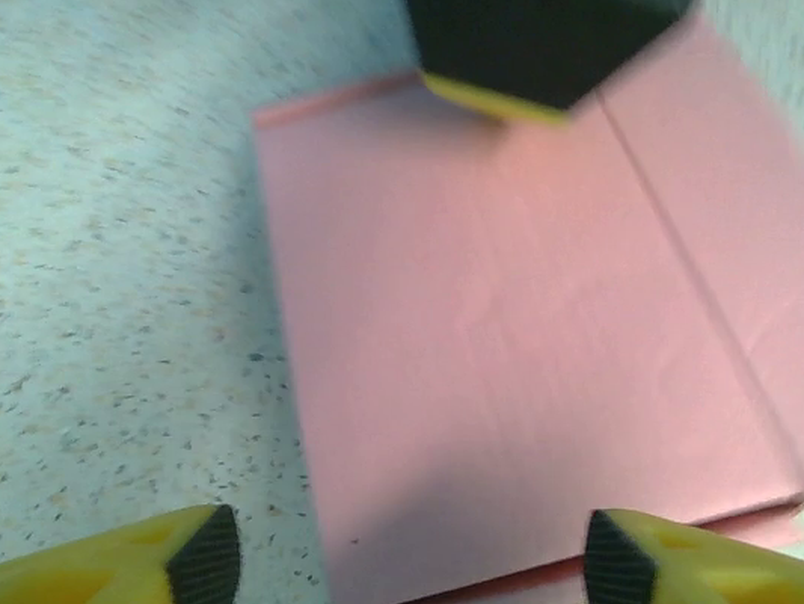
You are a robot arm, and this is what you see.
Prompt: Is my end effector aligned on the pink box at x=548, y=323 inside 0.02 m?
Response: Nope

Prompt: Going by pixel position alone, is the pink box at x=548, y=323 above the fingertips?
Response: Yep.

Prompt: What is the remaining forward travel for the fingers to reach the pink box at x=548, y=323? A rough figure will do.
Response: 6 cm along the approach axis.

